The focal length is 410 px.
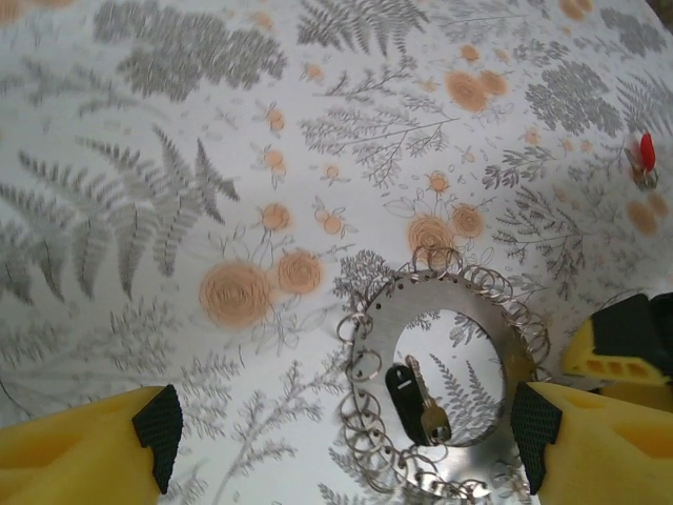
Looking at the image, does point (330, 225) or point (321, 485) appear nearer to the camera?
point (321, 485)

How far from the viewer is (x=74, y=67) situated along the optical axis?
254 mm

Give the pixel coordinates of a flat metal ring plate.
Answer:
(400, 317)

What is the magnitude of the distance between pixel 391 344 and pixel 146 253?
155mm

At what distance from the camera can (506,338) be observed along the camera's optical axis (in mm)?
292

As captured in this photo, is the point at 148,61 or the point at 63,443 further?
the point at 148,61

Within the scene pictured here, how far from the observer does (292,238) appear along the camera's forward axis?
0.866 feet

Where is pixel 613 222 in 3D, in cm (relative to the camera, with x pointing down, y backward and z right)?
(-3.0, -39.1, 26.4)

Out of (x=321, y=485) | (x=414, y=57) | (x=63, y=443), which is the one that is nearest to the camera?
(x=63, y=443)

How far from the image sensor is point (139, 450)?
77mm

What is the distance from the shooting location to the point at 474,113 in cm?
37.8

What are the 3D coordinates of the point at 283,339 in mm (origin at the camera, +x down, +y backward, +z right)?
(50, -237, -33)

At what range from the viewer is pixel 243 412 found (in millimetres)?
215

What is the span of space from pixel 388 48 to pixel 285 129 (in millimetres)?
147

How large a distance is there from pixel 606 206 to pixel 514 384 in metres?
0.227

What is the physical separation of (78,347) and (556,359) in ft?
1.018

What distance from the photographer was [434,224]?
1.018 feet

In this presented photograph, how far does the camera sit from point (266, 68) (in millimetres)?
309
